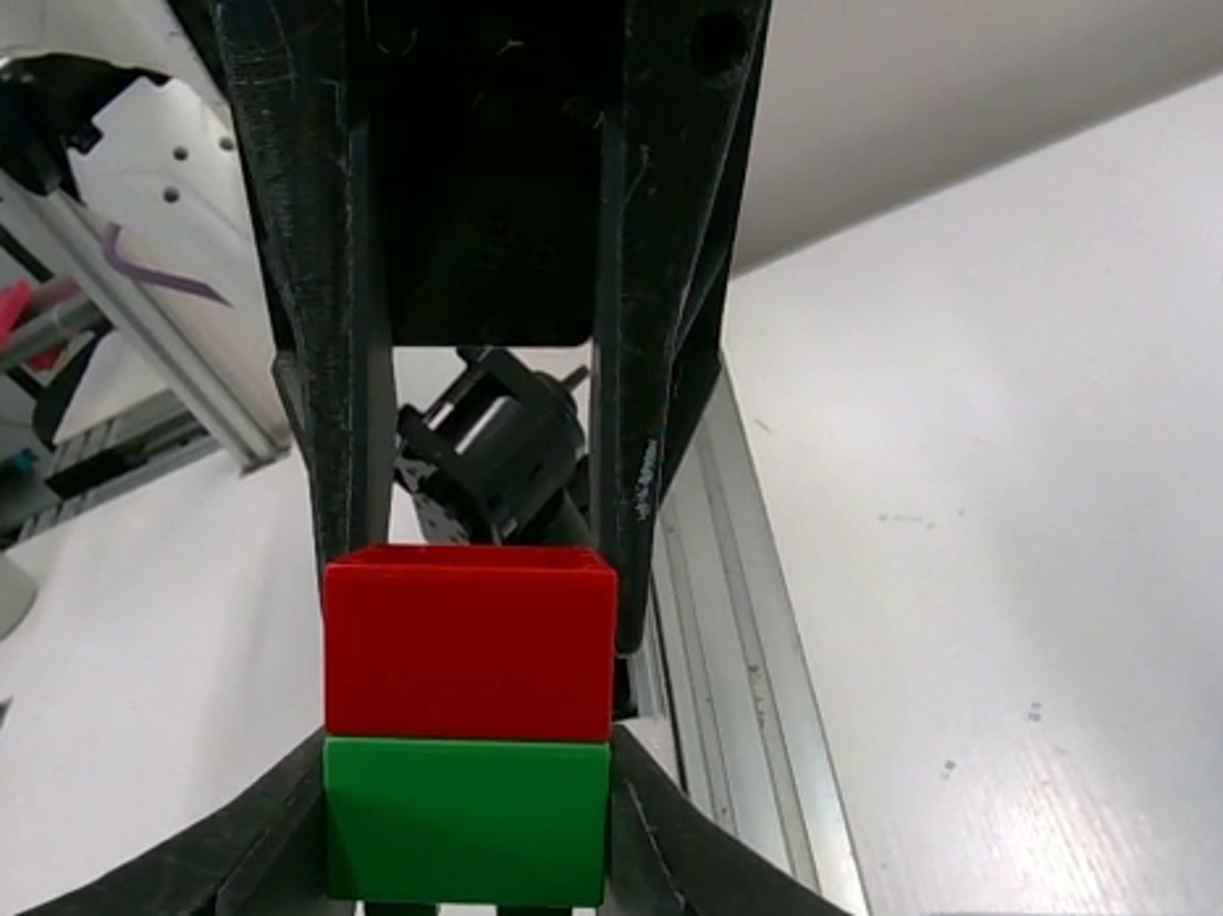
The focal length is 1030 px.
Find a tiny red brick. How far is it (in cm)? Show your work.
Position in the image: (478, 644)
Endpoints: (327, 639), (613, 646)
Apparent size = √((613 - 327)² + (646 - 639)²) = 286 px
Actual size ≈ 3.1 cm
Distance = focal length × actual size / apparent size = 1030 × 3.1 / 286 = 11.2 cm
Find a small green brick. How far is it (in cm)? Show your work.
Position in the image: (436, 822)
Endpoints: (463, 902), (467, 742)
Apparent size = √((467 - 463)² + (902 - 742)²) = 160 px
Actual size ≈ 1.9 cm
Distance = focal length × actual size / apparent size = 1030 × 1.9 / 160 = 12.2 cm
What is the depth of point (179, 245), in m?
0.465
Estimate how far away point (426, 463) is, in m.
0.465
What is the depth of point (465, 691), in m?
0.114
